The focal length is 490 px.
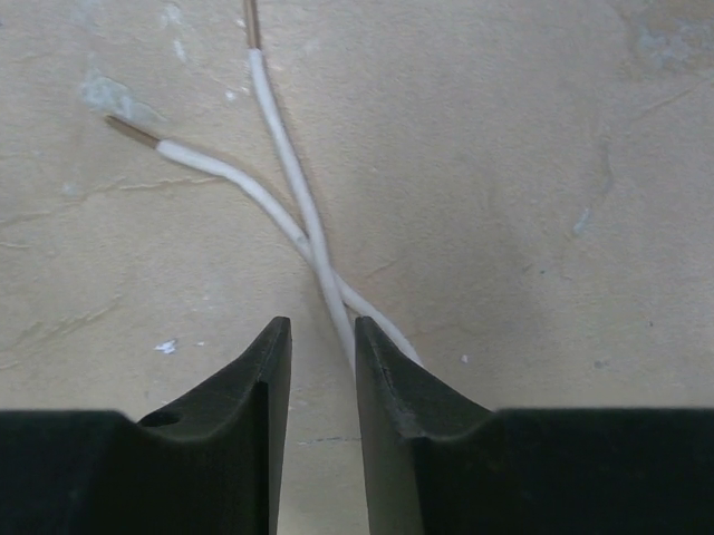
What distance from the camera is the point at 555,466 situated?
0.107ft

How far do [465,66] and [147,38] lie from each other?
0.100 metres

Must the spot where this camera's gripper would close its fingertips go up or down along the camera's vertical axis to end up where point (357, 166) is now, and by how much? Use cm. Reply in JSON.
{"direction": "up", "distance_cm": 5.1}

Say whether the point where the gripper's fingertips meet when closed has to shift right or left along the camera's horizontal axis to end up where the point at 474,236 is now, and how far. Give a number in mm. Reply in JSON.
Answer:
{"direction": "right", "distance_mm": 50}

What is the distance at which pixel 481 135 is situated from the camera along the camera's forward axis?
0.520ft

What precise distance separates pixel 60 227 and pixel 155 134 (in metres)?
0.048

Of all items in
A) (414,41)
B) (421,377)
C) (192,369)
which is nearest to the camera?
(421,377)

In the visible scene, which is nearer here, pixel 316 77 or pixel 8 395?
pixel 316 77

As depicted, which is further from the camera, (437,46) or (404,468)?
(437,46)

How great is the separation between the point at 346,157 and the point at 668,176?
0.105 m

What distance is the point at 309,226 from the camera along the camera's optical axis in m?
0.159

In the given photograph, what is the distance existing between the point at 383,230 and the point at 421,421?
9.9 centimetres

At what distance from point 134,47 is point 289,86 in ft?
0.165

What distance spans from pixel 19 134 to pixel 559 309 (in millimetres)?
193

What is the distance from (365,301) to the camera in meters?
0.170

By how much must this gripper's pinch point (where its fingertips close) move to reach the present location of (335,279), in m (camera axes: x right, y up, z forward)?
(0.003, 0.014, 0.018)

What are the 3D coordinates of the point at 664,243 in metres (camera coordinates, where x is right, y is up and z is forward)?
(0.103, 0.008, 0.169)

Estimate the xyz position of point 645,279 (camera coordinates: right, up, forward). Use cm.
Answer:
(9.9, -0.4, 17.1)

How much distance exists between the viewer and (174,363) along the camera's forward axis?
6.82 inches

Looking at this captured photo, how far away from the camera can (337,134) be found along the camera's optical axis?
6.18 inches

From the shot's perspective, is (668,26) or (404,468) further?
(668,26)

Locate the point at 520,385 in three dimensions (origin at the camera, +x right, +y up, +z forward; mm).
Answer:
(59, -43, 179)

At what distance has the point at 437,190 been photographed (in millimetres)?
162

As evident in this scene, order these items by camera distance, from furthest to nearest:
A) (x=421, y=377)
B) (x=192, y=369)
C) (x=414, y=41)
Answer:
(x=192, y=369)
(x=414, y=41)
(x=421, y=377)

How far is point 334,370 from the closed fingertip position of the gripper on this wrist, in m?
0.033

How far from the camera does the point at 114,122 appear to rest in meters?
0.152

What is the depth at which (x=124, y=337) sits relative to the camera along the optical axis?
17.1 centimetres
